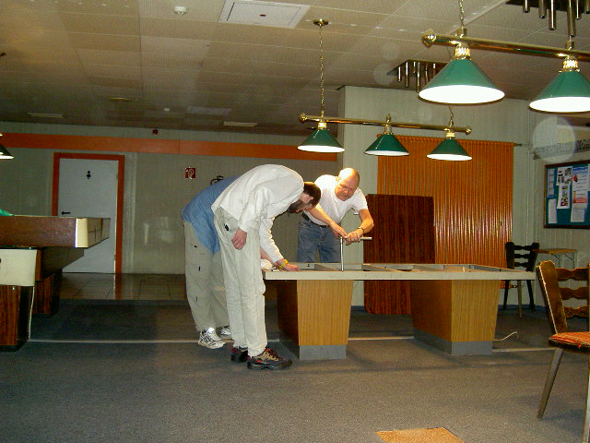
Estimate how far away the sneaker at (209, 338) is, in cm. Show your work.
Edges: (197, 343), (225, 343)
Actual size parallel to the image plane ≈ 22.3 cm
Size in the image = 225 - 197 = 28 px
Focal length ≈ 660 px
Distance from the camera = focal length · actual size / size in the image = 660 · 22.3 / 28 = 525.6 cm
